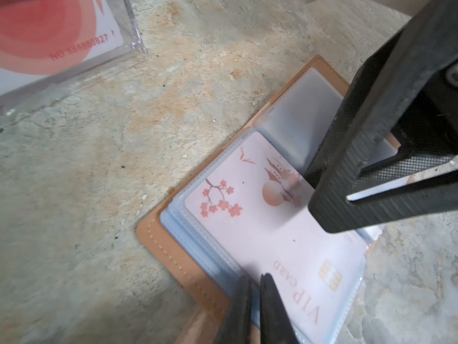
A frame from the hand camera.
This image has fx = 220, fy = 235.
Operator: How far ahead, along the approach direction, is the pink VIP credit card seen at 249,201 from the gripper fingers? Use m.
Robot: 0.029
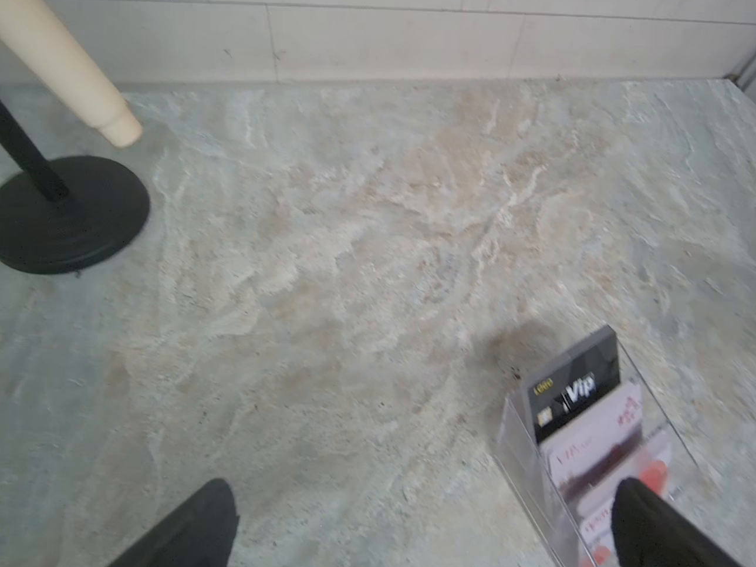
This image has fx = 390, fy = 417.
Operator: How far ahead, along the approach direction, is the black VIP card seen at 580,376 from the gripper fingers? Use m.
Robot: 0.139
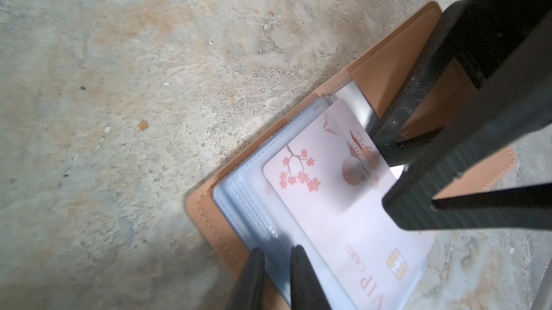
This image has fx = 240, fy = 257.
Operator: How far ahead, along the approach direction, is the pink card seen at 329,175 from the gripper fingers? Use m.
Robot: 0.025
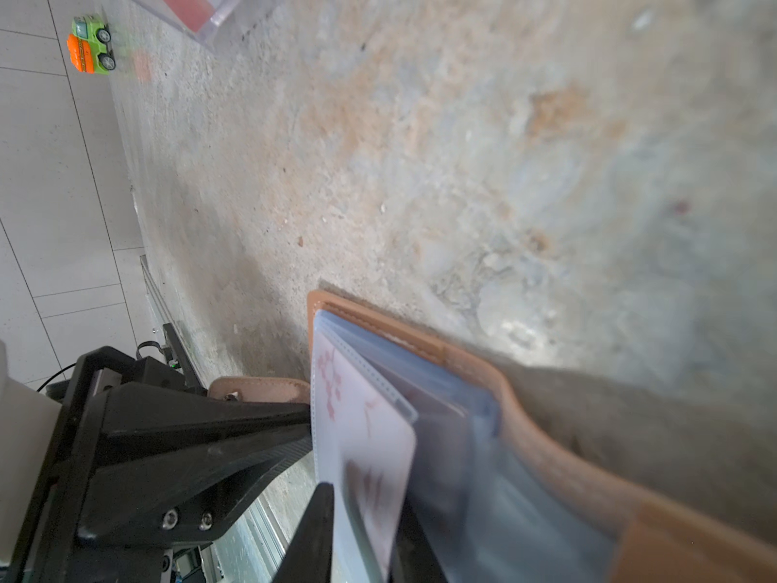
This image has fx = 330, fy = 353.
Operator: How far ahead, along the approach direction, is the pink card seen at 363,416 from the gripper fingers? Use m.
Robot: 0.009
